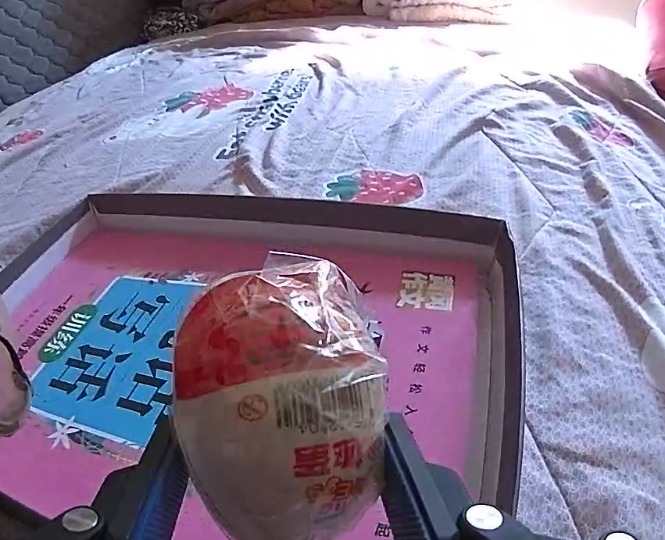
What distance is the surface at [92, 154] from the camera at? (Unit: cm)

45.4

Who is nearer to the camera, the surface at [427, 486] or the surface at [577, 459]?

surface at [427, 486]

Measure the surface at [440, 225] to the surface at [92, 154], straight line. (Unit: cm)

37.4

